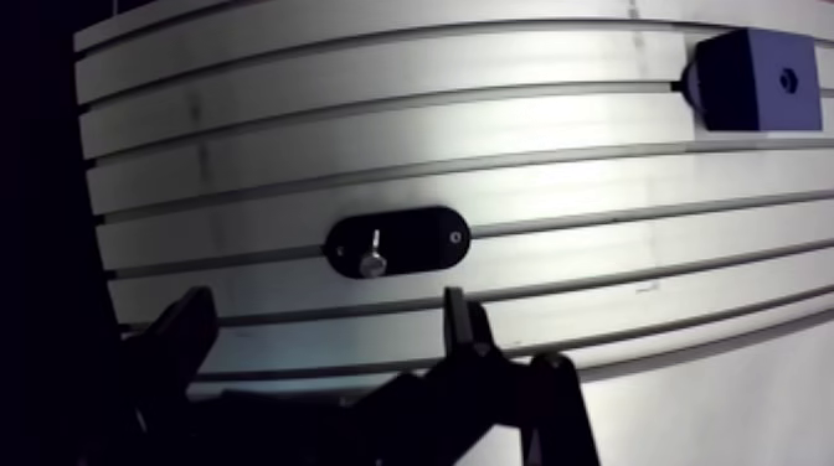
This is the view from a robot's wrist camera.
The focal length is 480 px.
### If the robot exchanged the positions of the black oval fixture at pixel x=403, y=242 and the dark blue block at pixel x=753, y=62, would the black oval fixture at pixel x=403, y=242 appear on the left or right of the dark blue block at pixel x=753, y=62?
Right

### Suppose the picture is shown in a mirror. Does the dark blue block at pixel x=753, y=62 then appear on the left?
Yes

